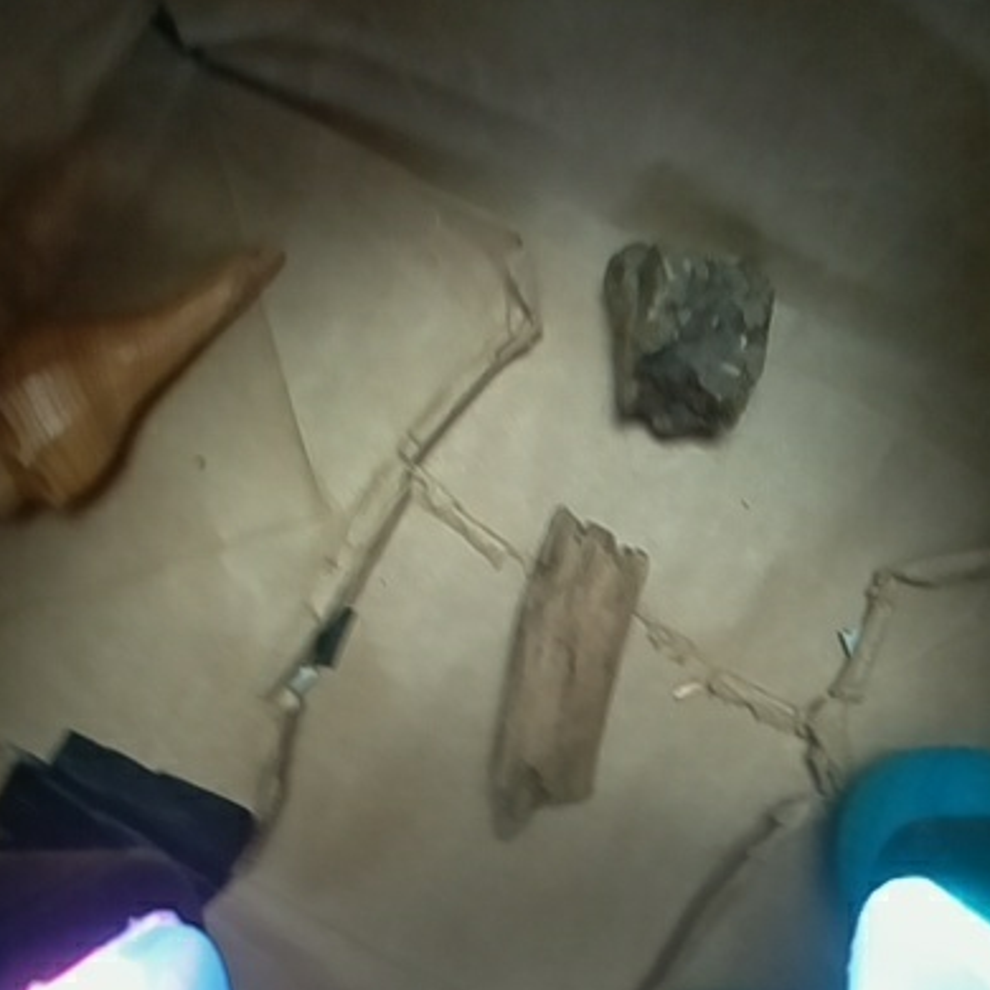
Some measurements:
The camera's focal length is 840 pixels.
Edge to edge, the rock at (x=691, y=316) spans 0.029 m.
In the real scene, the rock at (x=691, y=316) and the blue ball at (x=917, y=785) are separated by 0.098 m, point to point.
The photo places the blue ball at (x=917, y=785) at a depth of 0.156 m.
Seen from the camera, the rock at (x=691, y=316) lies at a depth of 0.154 m.
